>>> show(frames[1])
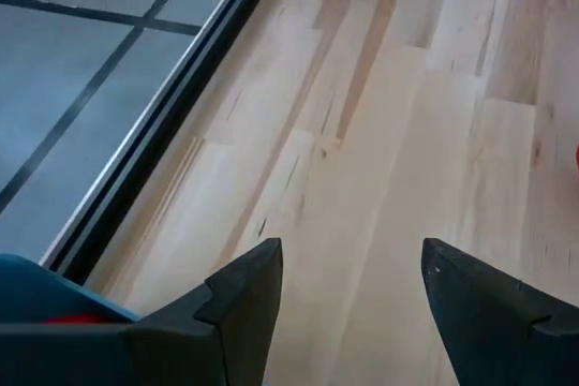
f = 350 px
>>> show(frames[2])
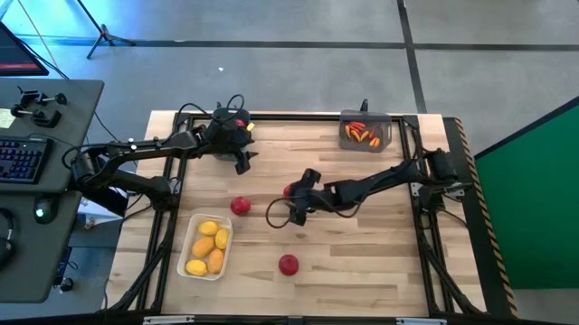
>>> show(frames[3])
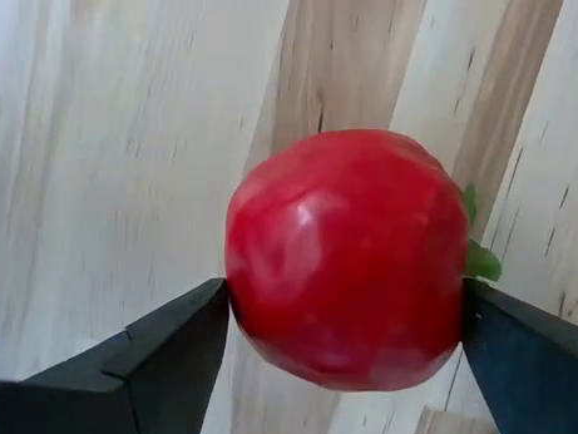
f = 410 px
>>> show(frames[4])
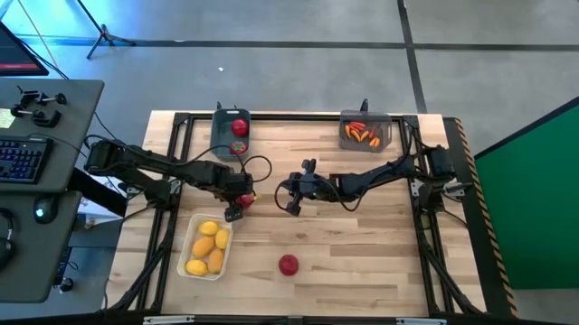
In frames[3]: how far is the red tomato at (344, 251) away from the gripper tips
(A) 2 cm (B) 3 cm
(B) 3 cm
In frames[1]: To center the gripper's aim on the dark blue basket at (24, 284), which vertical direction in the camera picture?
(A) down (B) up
(A) down
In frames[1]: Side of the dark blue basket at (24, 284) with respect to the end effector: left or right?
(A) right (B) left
(B) left
